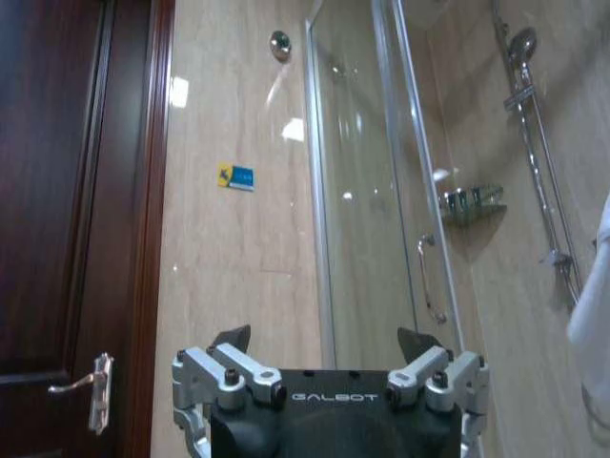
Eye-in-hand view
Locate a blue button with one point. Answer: I don't see a blue button.
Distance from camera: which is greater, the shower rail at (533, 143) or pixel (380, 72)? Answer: the shower rail at (533, 143)
